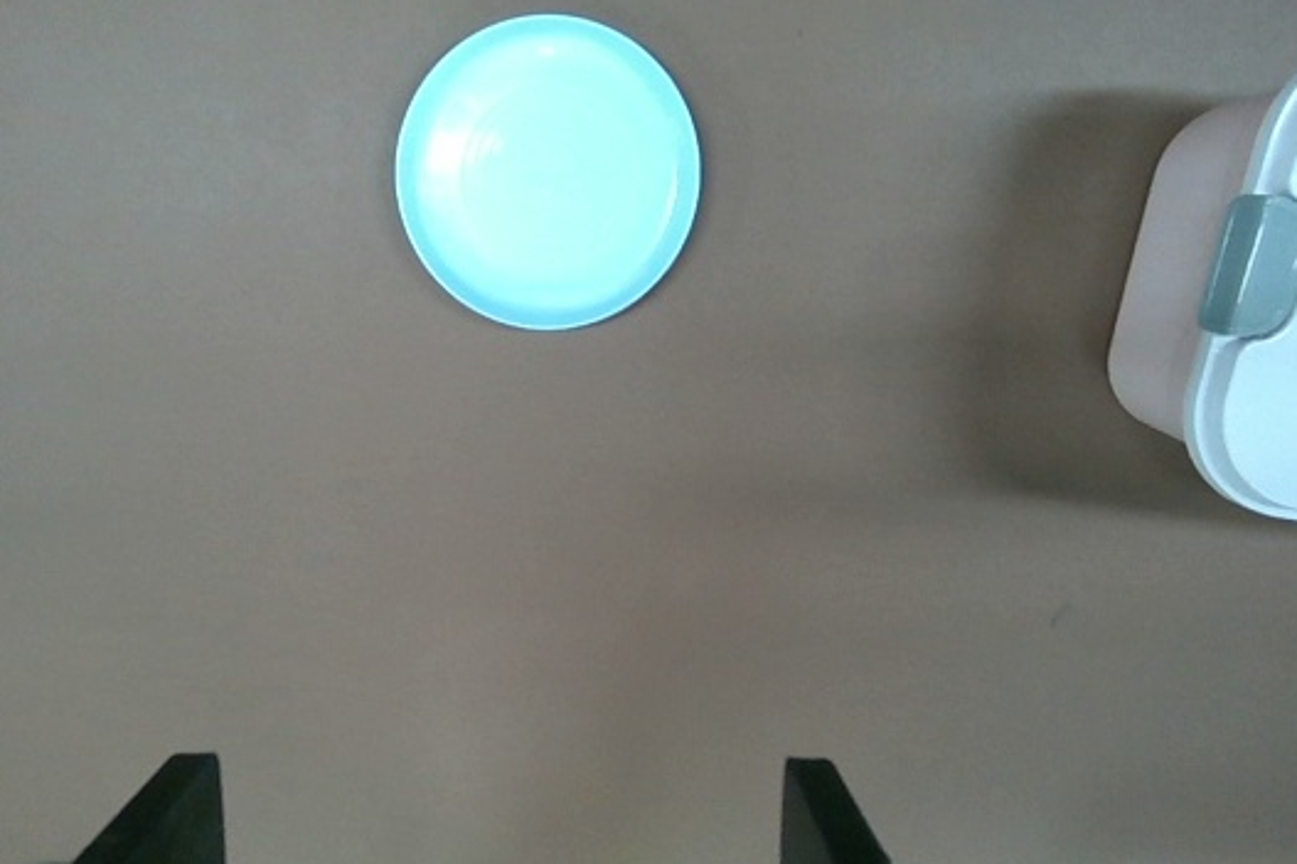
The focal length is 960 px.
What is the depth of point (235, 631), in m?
0.68
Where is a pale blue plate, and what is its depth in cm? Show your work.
Location: (545, 156)
Edge pixels: (548, 16), (548, 328)
Size in pixels = 328 - 16 = 312 px
True size ≈ 18.5 cm
Depth = focal length × true size / size in pixels = 960 × 18.5 / 312 = 56.9 cm
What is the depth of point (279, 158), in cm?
59.9
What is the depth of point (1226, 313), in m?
0.45
